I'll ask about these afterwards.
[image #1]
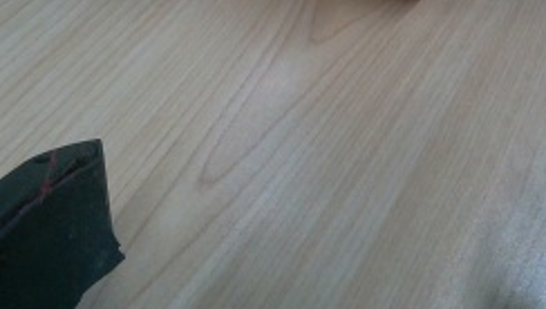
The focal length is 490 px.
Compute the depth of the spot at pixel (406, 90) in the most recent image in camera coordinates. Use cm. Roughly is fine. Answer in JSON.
{"result_cm": 14}
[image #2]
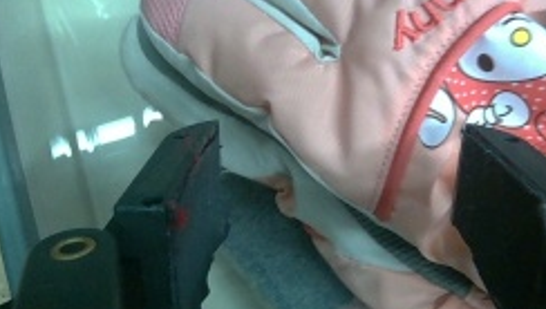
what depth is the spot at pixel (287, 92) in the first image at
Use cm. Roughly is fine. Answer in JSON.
{"result_cm": 15}
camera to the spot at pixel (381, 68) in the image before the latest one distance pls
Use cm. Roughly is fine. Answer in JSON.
{"result_cm": 15}
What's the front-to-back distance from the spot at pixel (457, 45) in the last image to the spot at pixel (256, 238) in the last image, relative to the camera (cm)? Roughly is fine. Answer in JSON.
{"result_cm": 7}
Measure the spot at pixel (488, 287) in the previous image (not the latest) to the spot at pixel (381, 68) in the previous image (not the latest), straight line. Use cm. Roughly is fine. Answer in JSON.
{"result_cm": 7}
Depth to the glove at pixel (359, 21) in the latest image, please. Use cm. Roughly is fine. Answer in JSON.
{"result_cm": 10}
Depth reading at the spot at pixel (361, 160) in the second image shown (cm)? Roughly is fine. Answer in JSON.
{"result_cm": 9}
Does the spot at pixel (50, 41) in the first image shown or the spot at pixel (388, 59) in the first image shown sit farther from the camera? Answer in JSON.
{"result": "spot at pixel (50, 41) in the first image shown"}
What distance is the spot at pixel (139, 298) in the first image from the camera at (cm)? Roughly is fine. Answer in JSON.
{"result_cm": 12}
